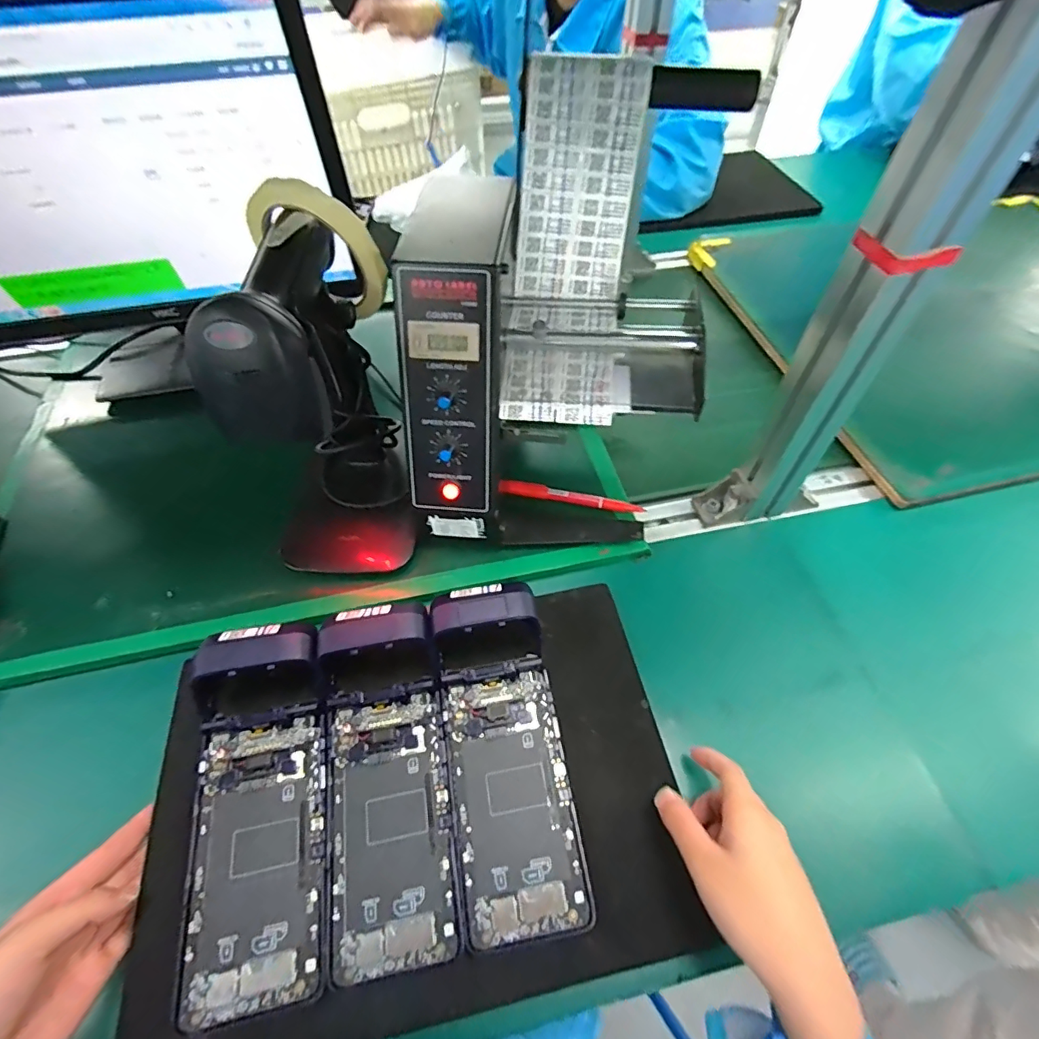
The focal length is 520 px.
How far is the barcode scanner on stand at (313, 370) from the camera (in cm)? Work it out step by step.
Opposite edges: (269, 211), (390, 573)
True size: about 28.9 cm
Apparent size = sqrt((390 - 269)^2 + (573 - 211)^2) = 382 px
Depth = focal length * true size / apparent size = 520 * 28.9 / 382 = 39.3 cm
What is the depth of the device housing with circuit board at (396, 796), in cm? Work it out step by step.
Opposite edges: (379, 606), (394, 975)
True size: about 24.7 cm
Apparent size = sqrt((394 - 379)^2 + (975 - 606)^2) = 369 px
Depth = focal length * true size / apparent size = 520 * 24.7 / 369 = 34.8 cm
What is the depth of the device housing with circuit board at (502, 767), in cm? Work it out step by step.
Opposite edges: (474, 588), (533, 939)
True size: about 24.1 cm
Apparent size = sqrt((533 - 474)^2 + (939 - 588)^2) = 356 px
Depth = focal length * true size / apparent size = 520 * 24.1 / 356 = 35.2 cm
